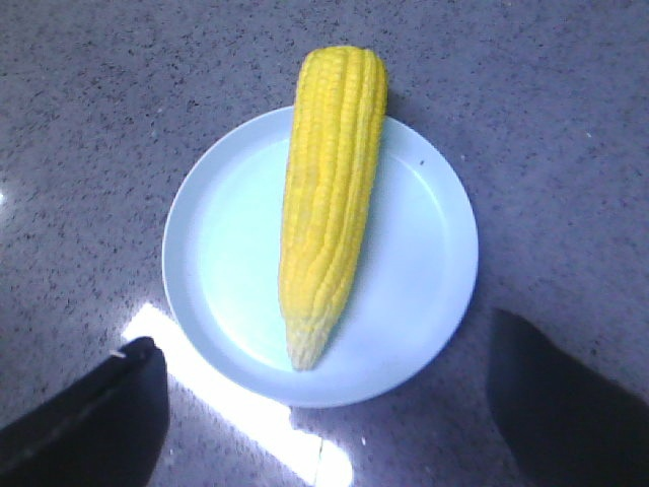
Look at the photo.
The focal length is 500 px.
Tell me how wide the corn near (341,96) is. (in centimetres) 4.7 cm
